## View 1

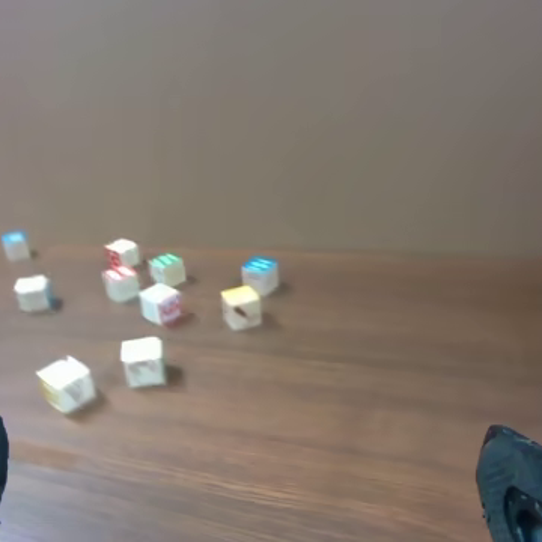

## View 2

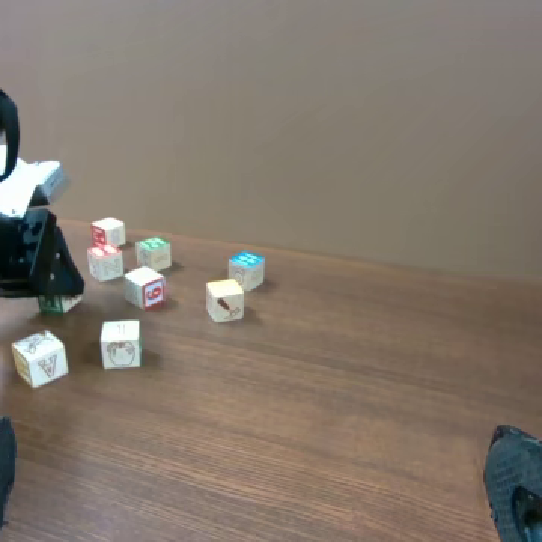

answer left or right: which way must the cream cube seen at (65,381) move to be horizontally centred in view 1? Right
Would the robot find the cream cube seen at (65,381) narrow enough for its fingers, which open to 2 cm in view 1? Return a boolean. False
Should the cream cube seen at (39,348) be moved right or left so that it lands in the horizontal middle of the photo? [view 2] Right
